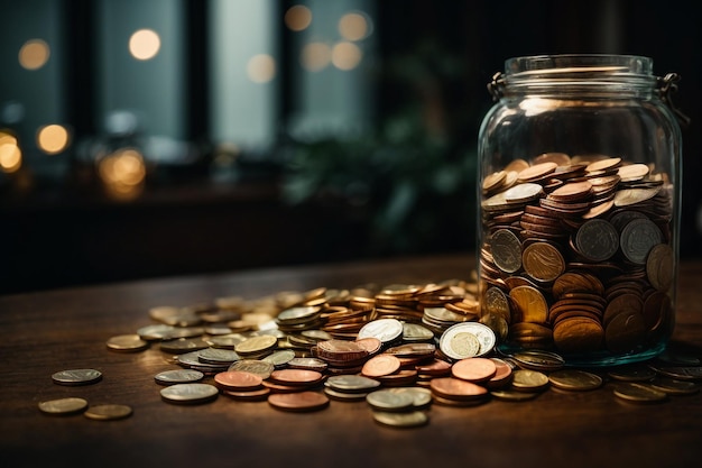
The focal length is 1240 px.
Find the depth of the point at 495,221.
541 mm
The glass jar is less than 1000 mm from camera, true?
yes
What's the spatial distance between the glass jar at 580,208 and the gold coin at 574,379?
71 mm
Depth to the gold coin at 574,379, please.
503 mm
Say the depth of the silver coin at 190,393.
487 mm
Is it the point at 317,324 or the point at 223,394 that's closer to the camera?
the point at 223,394
